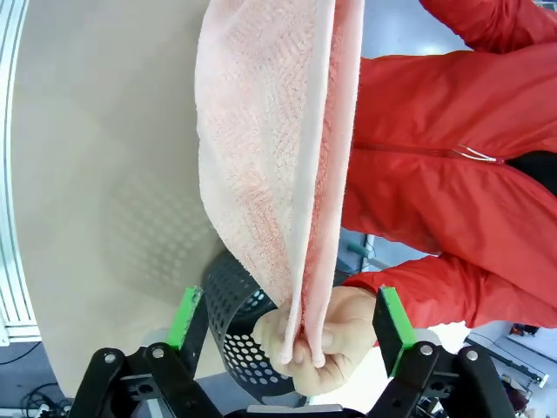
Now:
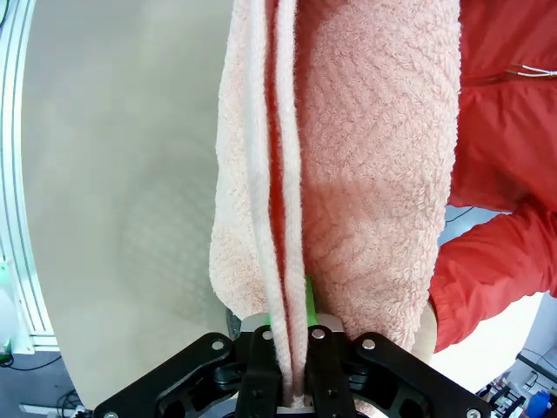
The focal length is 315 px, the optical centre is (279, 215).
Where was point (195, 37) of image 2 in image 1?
[180, 38]
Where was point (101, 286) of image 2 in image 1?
[84, 269]
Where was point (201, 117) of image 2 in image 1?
[182, 112]
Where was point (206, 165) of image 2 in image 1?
[185, 155]
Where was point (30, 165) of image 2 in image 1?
[20, 151]
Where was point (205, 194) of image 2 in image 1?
[184, 182]
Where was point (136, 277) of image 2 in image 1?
[118, 259]
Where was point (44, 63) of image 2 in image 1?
[38, 52]
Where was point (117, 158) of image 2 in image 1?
[104, 146]
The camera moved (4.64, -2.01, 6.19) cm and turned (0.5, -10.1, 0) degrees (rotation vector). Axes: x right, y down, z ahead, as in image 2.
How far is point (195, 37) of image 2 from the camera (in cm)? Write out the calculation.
Same point in image 1: (180, 38)
Lens distortion: too large to triangulate
Depth by eye ≈ 42.6 cm
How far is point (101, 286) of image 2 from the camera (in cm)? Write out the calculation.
Same point in image 1: (84, 269)
Lens distortion: too large to triangulate
Depth by eye ≈ 46.1 cm
